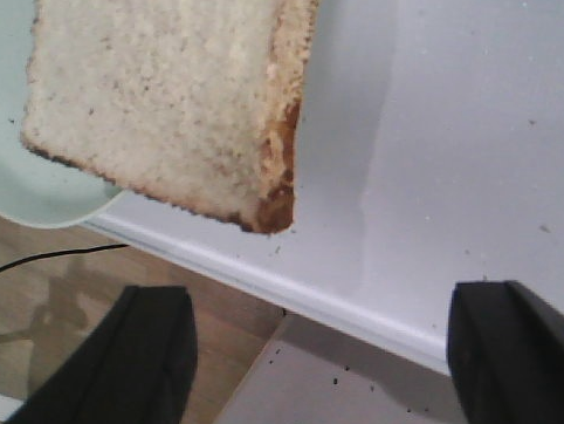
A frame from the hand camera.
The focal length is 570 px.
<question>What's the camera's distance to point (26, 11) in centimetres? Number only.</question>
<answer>25.0</answer>
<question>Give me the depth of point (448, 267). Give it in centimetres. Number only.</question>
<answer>16.8</answer>
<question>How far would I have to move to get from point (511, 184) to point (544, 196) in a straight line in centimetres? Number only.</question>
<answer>0.9</answer>
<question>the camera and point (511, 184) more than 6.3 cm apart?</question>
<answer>Yes.</answer>
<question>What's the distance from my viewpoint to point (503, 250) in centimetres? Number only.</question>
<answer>15.8</answer>
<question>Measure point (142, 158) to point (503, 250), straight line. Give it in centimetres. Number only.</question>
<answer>10.9</answer>
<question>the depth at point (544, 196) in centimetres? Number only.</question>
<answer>15.0</answer>
